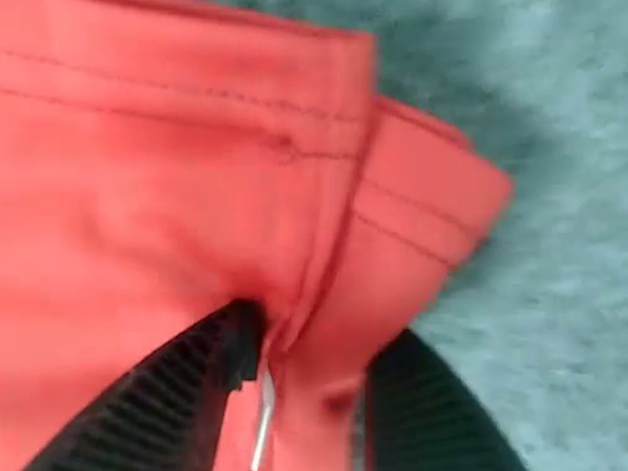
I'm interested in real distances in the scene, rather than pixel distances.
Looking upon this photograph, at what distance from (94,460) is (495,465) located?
6.0 cm

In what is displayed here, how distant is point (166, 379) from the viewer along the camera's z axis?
10.5 cm

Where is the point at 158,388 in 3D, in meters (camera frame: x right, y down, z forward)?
(-0.028, 0.028, 0.102)

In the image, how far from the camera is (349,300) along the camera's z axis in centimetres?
11.9

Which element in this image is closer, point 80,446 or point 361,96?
point 80,446

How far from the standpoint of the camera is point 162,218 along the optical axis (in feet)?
0.42

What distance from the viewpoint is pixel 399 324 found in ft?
0.39

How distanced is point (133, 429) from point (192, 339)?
0.089 ft

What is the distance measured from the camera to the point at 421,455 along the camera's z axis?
0.290 feet

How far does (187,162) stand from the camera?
12.4cm

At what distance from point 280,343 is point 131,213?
0.05m

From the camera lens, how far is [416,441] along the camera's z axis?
0.09 meters

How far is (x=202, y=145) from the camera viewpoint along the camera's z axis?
0.12m

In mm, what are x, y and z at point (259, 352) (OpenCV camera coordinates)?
(-13, 27, 130)

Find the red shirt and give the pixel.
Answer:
(122,202)

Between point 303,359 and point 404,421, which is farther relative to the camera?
point 303,359
